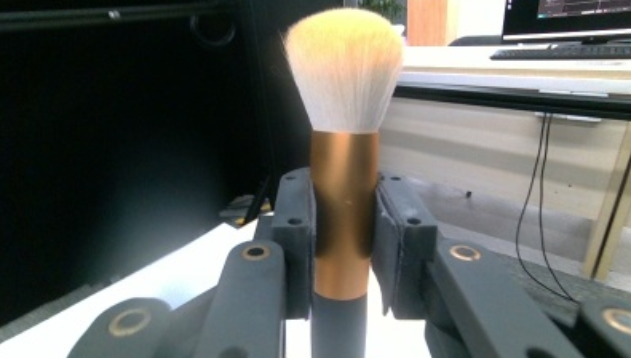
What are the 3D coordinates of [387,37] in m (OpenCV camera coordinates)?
(0.016, -0.031, 0.075)

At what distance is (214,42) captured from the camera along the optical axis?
4.149 ft

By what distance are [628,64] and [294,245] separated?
1381 mm

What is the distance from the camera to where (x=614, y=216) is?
3.722ft

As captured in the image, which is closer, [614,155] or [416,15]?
[614,155]

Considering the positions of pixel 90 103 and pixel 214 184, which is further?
pixel 214 184

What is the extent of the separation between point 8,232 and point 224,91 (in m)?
0.829

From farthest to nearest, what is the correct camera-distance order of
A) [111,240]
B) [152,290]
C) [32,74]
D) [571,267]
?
1. [571,267]
2. [111,240]
3. [32,74]
4. [152,290]

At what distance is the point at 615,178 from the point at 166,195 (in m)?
1.523

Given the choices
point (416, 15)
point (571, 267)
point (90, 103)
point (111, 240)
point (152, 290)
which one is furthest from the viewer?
point (416, 15)

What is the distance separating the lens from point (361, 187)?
0.267ft

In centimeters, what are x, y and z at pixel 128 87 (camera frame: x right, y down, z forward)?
(-61.1, -30.0, 111.6)

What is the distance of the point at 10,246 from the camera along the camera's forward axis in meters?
1.017

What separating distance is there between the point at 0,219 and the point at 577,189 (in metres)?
1.798

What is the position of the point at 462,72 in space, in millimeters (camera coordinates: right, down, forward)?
(509, -369, 1203)

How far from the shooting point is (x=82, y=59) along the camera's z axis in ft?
3.290

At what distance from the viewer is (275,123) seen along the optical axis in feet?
4.326

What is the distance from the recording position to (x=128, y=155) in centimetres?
117.7

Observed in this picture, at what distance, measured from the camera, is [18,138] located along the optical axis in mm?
955

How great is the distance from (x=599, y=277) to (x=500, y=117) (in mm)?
671

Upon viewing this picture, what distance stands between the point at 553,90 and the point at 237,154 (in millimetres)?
1125

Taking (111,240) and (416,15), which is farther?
(416,15)

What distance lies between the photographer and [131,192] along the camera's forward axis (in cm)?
121.6
